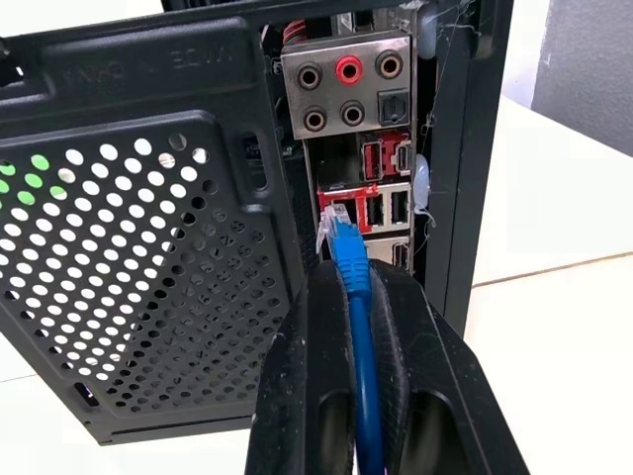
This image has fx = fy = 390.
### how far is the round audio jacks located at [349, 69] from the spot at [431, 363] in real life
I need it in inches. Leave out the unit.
3.5

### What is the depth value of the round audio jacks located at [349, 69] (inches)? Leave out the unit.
4.5

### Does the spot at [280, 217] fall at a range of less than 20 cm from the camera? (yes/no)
yes

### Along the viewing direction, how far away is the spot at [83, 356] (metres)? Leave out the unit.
0.169

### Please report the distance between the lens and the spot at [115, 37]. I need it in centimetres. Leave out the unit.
10.3

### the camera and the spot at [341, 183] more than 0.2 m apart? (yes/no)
no

